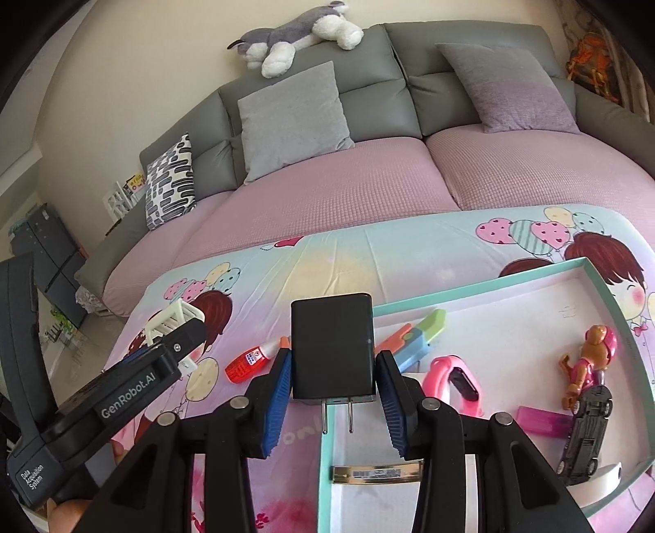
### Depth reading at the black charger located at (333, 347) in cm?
11.3 centimetres

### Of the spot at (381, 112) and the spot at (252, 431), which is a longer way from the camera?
the spot at (381, 112)

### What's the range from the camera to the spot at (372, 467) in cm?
14.4 centimetres

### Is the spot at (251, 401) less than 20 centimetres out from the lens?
yes

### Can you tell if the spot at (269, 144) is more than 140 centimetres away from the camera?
no

